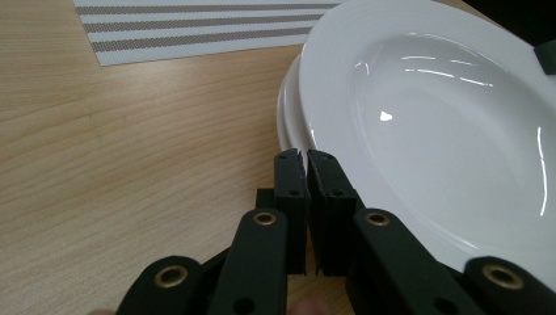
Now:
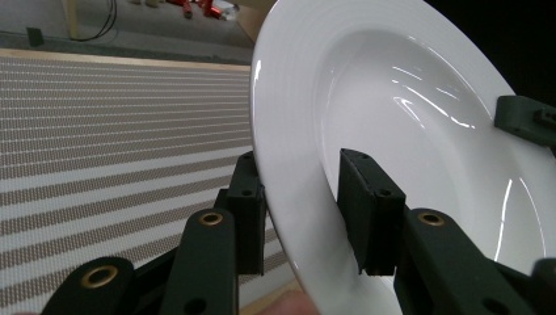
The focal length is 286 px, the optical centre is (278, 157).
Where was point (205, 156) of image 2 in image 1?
out of view
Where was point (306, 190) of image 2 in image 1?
out of view
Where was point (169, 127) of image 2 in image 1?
out of view
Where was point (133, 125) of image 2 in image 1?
out of view
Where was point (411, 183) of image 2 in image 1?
out of view
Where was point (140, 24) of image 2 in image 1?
out of view
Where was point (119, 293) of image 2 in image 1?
on the gripper
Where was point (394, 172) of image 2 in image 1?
out of view
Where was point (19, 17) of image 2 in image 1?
out of view
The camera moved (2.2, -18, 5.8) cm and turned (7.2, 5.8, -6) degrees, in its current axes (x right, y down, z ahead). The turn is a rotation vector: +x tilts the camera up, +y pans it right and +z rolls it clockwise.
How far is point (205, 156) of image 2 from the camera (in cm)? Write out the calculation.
In image 1: out of view, so can't triangulate
Depth ≈ 29.5 cm
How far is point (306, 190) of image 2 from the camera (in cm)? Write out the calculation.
In image 1: out of view, so can't triangulate
Depth ≈ 9.0 cm
